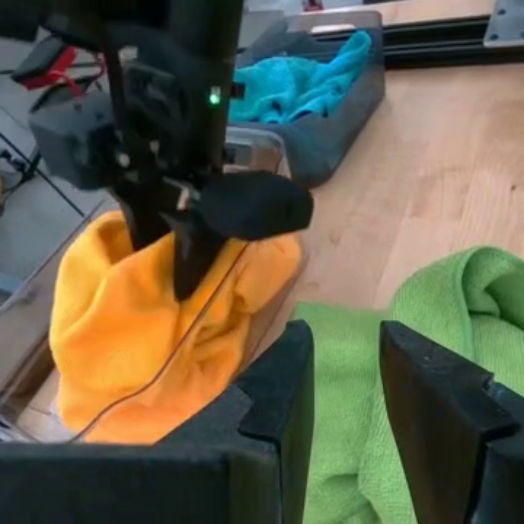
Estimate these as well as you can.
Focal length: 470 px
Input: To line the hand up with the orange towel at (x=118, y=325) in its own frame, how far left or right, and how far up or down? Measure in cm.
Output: 12 cm to the left; 8 cm down
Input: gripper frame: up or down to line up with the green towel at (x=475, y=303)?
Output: down
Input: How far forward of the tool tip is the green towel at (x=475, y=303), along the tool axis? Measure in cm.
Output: 15 cm
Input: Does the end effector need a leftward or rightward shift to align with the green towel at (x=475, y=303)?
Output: right
